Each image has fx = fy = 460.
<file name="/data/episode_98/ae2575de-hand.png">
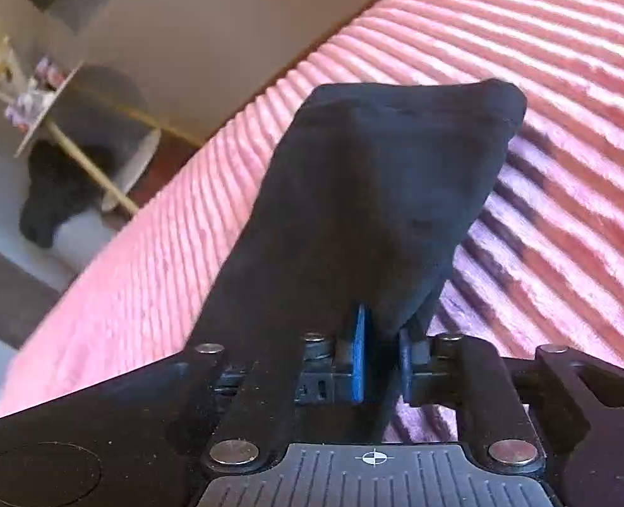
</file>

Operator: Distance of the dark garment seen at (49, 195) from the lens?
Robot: Estimated at 1.77 m.
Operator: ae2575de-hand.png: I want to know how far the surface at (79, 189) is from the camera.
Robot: Estimated at 1.79 m.
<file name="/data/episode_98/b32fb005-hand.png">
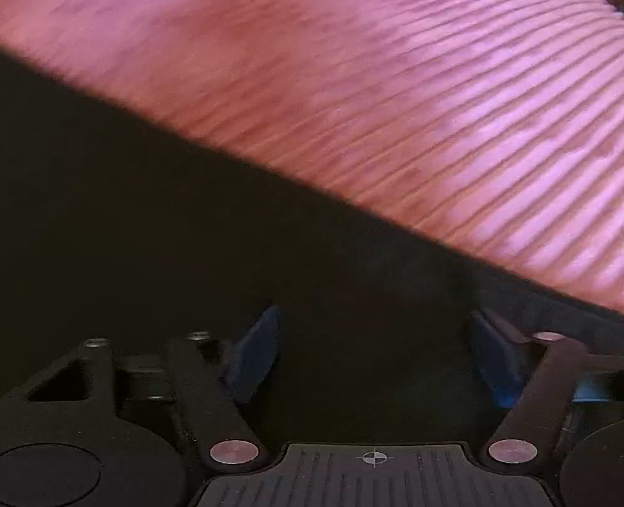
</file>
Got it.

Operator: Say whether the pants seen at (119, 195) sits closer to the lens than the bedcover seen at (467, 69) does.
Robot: Yes
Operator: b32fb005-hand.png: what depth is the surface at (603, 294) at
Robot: Roughly 0.17 m from the viewpoint.
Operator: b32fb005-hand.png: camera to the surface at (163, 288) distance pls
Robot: The depth is 0.18 m.
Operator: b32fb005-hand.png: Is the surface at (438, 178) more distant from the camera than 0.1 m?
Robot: Yes
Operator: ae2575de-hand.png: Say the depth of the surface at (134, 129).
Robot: Close to 1.88 m.
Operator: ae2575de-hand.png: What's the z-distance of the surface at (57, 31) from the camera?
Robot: 1.58 m.
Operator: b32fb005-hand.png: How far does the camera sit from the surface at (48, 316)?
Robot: 0.17 m from the camera.
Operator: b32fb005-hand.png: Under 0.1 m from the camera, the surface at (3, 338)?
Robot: No
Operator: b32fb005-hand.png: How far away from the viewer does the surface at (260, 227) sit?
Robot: The surface at (260, 227) sits about 0.19 m away.
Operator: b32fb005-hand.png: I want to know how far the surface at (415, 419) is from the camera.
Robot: 0.15 m.
